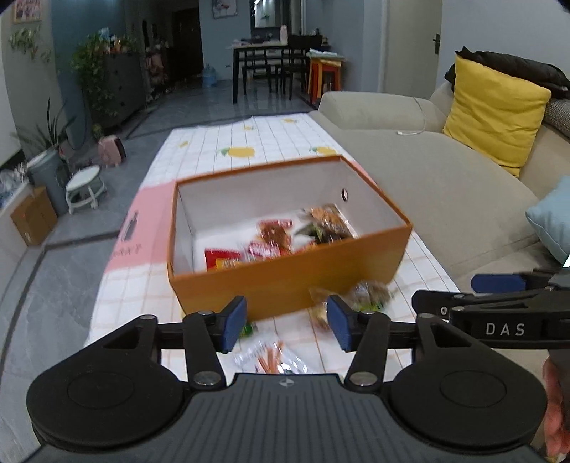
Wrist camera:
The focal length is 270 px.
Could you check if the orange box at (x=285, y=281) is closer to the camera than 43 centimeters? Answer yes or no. yes
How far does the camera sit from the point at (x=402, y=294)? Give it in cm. around 36.3 centimeters
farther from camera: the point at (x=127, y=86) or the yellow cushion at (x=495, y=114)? the point at (x=127, y=86)
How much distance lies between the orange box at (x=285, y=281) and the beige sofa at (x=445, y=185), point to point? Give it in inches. around 22.2 inches
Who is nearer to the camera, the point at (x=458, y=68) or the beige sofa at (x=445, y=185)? the beige sofa at (x=445, y=185)
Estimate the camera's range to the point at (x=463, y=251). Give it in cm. around 44.2 centimeters
